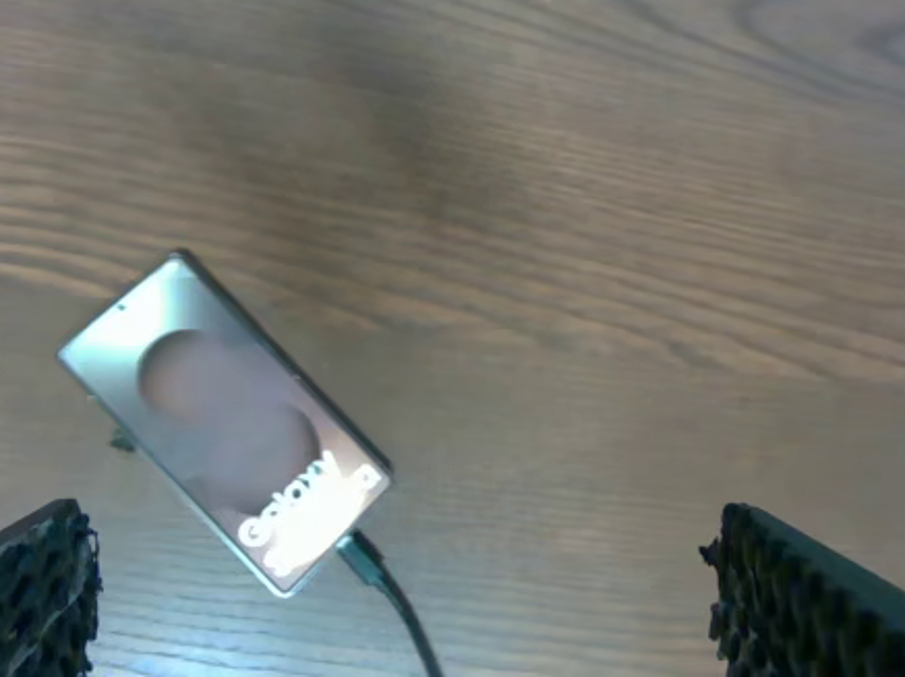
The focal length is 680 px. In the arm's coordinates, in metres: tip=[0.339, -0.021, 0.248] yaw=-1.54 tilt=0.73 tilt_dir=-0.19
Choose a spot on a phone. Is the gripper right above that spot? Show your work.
Phone: at (278, 471)
Going straight down, the gripper lands at: (321, 495)
Gap right in the image ≈ -0.022 m
Gap up in the image ≈ 0.012 m
Image right, in the arm's axes = (cos(yaw), sin(yaw)) = (cos(-1.54), sin(-1.54)) = (0.031, -1.000)
Image up, in the arm's axes = (-sin(yaw), cos(yaw)) = (1.000, 0.031)
Move = gap right * image right + gap up * image up = -0.022 * (0.031, -1.000) + 0.012 * (1.000, 0.031) = (0.011, 0.022) m
New position = tip + move = (0.339, -0.021) + (0.011, 0.022) = (0.350, 0.001) m
Length of the move = sqrt(0.011^2 + 0.022^2) = 0.025 m
Lined up (within 0.02 m)? 0.025 >= 0.02, so no
